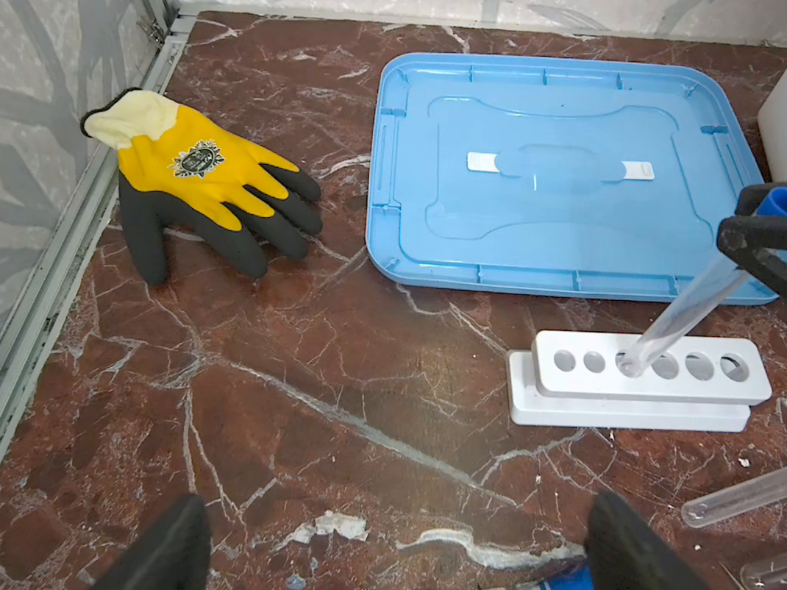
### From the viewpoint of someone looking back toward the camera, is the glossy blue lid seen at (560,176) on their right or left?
Left.

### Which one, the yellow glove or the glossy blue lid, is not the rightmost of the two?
The yellow glove.

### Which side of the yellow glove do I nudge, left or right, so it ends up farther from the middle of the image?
Right.

